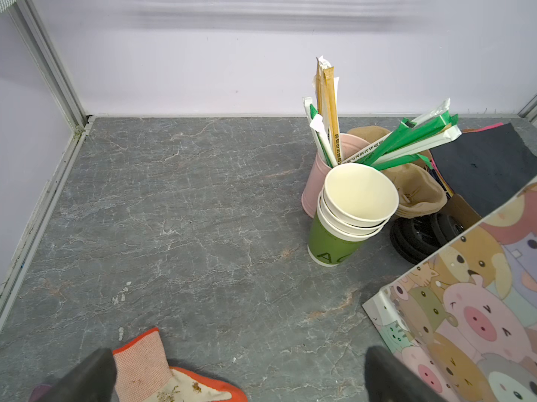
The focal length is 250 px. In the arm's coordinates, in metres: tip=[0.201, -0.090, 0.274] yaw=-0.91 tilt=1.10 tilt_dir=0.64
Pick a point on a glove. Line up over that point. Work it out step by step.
Glove: at (165, 396)
Going straight down, the gripper lands at: (223, 400)
Error right in the picture ≈ -0.068 m
Error up in the picture ≈ 0.004 m
Picture right, in the arm's axes = (cos(yaw), sin(yaw)) = (cos(-0.91), sin(-0.91)) = (0.614, -0.790)
Picture up, in the arm's axes = (-sin(yaw), cos(yaw)) = (0.790, 0.614)
Move = error right × picture right + error up × picture up = -0.068 × (0.614, -0.790) + 0.004 × (0.790, 0.614) = (-0.039, 0.056) m
New position = tip + move = (0.201, -0.090) + (-0.039, 0.056) = (0.162, -0.034) m
Length of the move = √((-0.039)² + 0.056²) = 0.068 m
Lined up before the move (within 0.02 m)? 0.068 ≥ 0.02, so no
